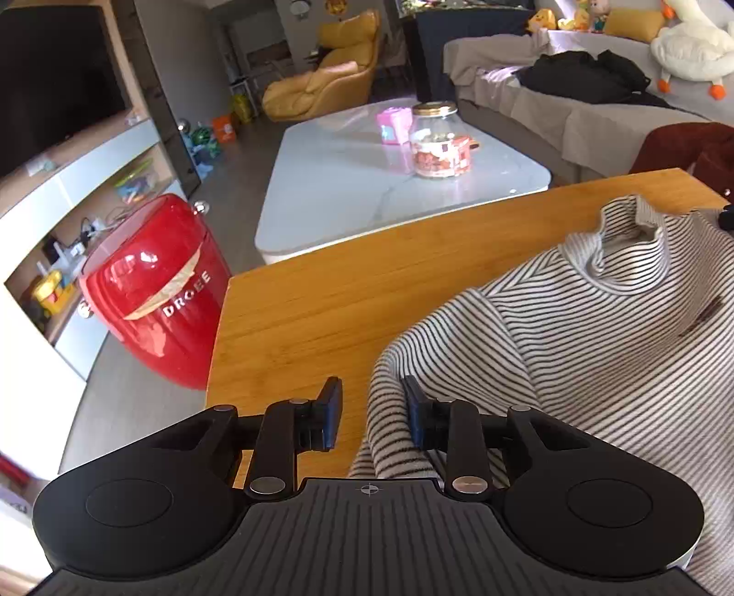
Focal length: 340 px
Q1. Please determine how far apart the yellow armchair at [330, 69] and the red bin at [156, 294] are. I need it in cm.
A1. I'd say 205.4cm.

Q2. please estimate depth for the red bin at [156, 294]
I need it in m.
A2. I'd estimate 0.443m.

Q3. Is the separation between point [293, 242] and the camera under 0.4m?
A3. No

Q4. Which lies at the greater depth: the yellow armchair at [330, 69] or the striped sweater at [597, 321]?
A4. Farther: the yellow armchair

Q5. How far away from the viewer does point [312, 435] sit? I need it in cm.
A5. I'd estimate 10.2cm.

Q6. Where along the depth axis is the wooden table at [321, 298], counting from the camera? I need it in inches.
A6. Its depth is about 10.4in.

